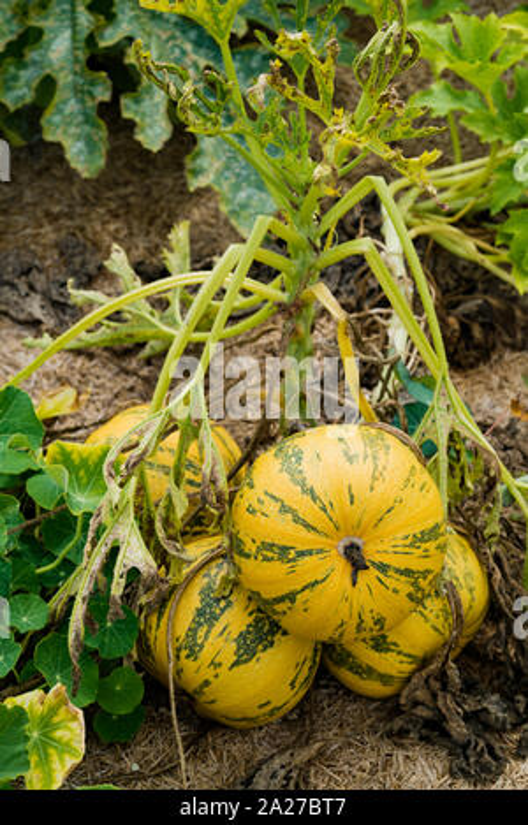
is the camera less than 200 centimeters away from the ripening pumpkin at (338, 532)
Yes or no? Yes
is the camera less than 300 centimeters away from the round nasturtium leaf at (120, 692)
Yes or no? Yes
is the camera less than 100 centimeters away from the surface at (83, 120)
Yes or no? No
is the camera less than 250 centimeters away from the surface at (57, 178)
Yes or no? Yes
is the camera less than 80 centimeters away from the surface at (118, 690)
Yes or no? No
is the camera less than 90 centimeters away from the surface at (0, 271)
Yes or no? No
